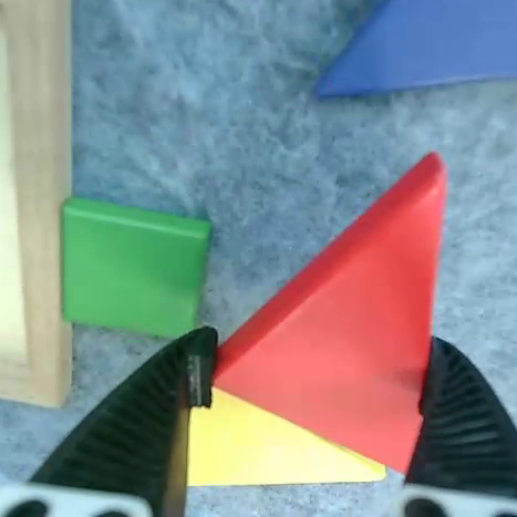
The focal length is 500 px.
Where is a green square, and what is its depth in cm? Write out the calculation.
Location: (134, 268)
Endpoints: (62, 257), (204, 281)
Span in pixels = sqrt((204 - 62)**2 + (281 - 257)**2) = 144 px
Real span ~ 3.6 cm
Distance = focal length * real span / span in pixels = 500 * 3.6 / 144 = 12.5 cm
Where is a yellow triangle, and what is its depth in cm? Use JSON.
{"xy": [266, 444], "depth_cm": 15.6}
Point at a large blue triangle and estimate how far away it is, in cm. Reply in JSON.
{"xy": [476, 35], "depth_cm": 9.5}
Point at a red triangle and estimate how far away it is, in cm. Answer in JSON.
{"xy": [354, 319], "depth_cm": 10.3}
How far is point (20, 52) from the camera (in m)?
0.10
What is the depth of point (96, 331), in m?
0.15
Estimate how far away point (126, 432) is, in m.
0.09
